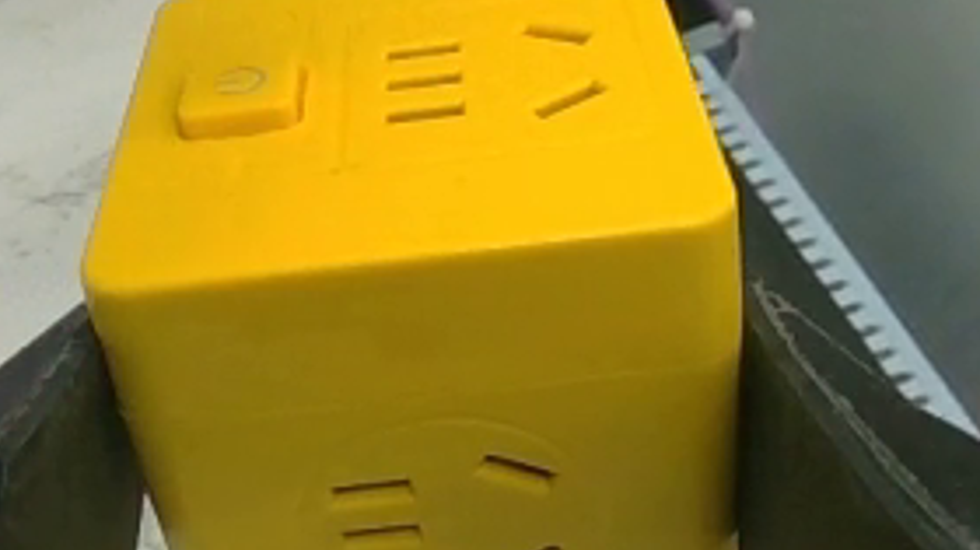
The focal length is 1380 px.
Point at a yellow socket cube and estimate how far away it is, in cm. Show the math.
Location: (418, 239)
Endpoints: (109, 361), (741, 284)
Apparent size = √((741 - 109)² + (361 - 284)²) = 637 px
Real size ≈ 5.7 cm
Depth = focal length × real size / apparent size = 1380 × 5.7 / 637 = 12.3 cm
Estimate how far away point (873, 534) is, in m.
0.10
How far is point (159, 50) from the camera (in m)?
0.15
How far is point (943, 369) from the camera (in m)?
0.49
